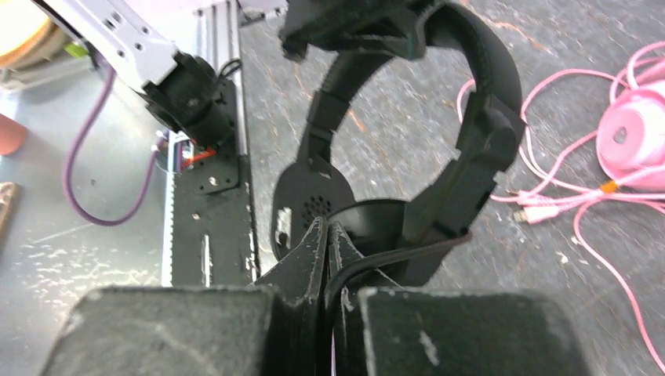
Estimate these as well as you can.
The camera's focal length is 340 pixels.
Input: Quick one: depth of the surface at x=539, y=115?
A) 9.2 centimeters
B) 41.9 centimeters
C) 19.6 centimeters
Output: B
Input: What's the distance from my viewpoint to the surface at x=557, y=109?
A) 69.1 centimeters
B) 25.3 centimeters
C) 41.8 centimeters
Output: C
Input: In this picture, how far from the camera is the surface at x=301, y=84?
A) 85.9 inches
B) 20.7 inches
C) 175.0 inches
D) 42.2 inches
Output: B
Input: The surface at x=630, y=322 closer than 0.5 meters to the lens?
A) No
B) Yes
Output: B
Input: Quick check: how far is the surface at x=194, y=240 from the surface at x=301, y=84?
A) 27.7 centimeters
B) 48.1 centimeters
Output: A
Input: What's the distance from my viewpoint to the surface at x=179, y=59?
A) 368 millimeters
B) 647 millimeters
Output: A
